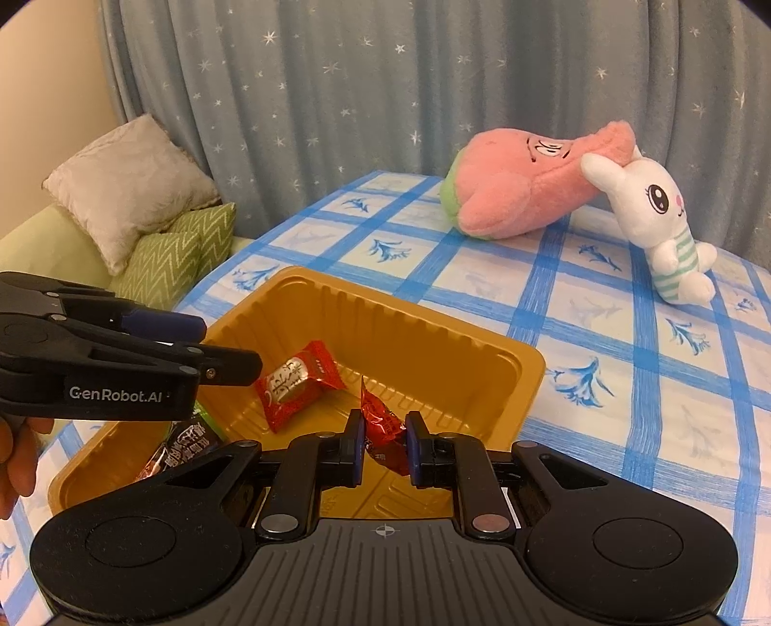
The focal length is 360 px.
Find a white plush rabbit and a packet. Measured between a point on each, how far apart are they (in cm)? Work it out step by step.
White plush rabbit: at (646, 201), depth ≈ 25.5 cm
Packet: at (298, 383), depth ≈ 24.6 cm
Difference in the image plane ≈ 34.4 cm
Depth difference = 25.5 - 24.6 = 0.9 cm
Distance = sqrt(difference in the image plane^2 + depth difference^2) = sqrt(34.4^2 + 0.9^2) = 34.4 cm
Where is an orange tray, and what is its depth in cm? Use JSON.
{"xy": [475, 381], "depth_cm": 22.7}
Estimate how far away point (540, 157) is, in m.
0.333
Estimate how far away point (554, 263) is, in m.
0.375
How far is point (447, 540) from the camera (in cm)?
5.3
